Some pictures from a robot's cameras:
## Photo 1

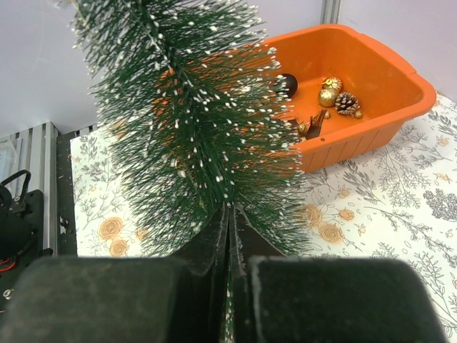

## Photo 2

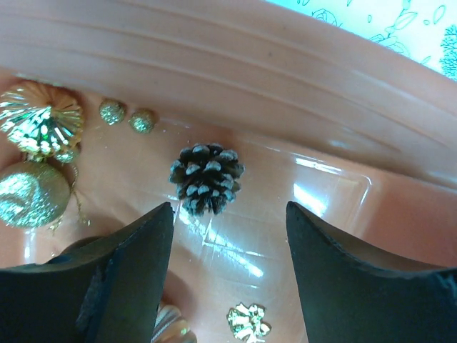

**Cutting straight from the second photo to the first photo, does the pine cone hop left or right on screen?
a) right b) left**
a)

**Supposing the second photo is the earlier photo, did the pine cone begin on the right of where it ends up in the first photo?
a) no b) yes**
a)

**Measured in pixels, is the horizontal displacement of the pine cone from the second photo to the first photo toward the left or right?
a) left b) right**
b)

